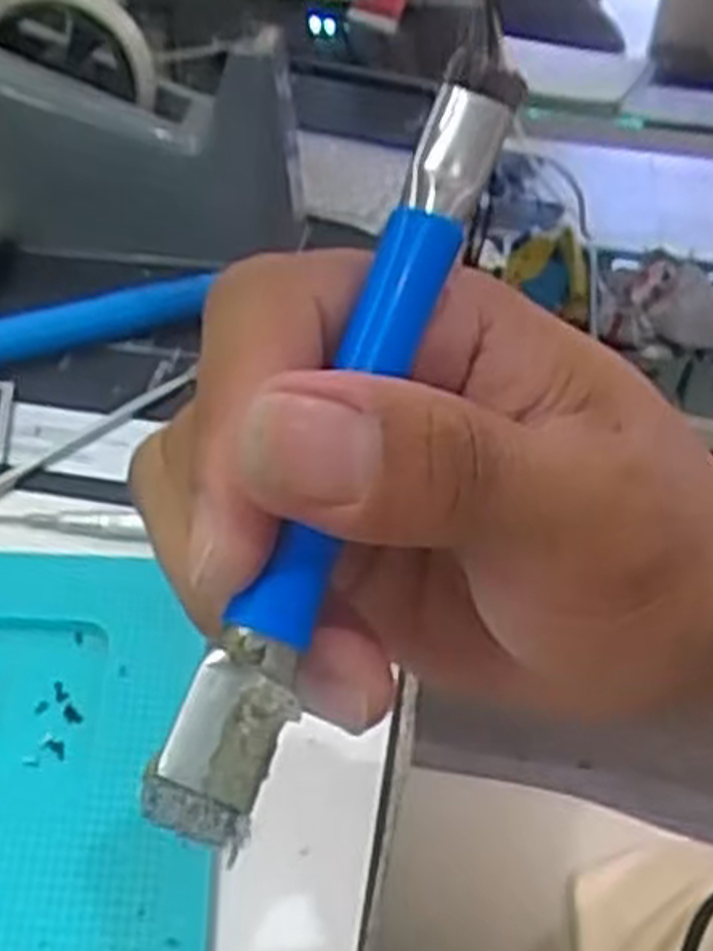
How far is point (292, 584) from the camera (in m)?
0.177
